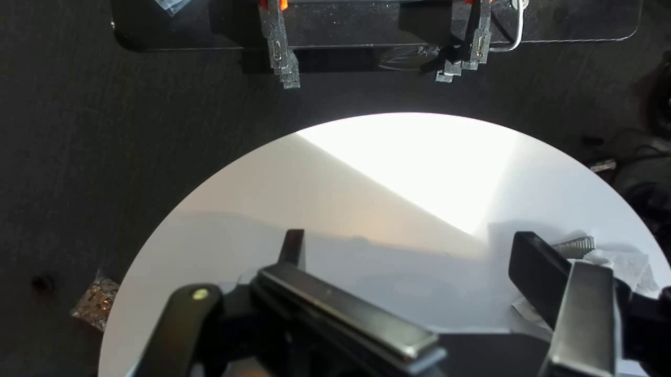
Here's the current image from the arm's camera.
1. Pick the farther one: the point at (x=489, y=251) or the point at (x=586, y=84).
the point at (x=586, y=84)
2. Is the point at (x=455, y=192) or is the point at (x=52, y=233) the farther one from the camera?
the point at (x=52, y=233)
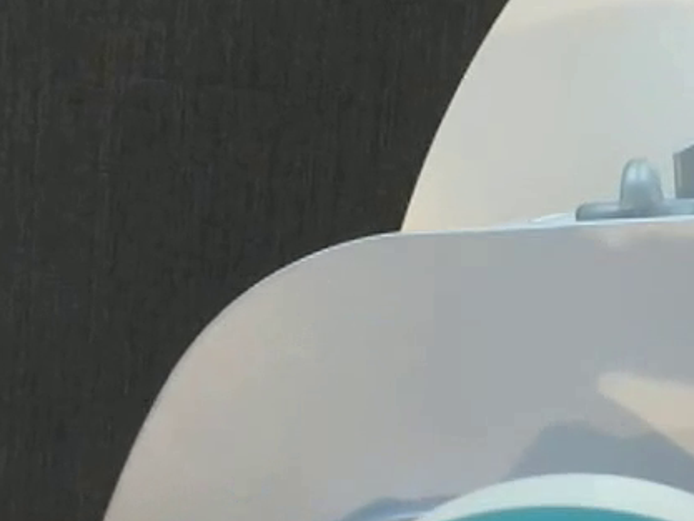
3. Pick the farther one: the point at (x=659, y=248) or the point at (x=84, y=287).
the point at (x=84, y=287)
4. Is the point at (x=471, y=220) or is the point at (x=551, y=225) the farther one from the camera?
the point at (x=471, y=220)
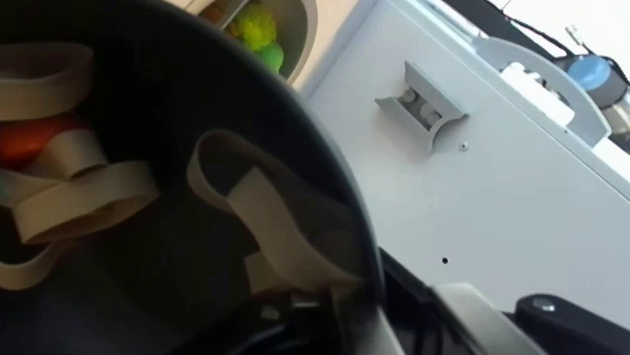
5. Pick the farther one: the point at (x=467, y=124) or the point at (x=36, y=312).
the point at (x=467, y=124)
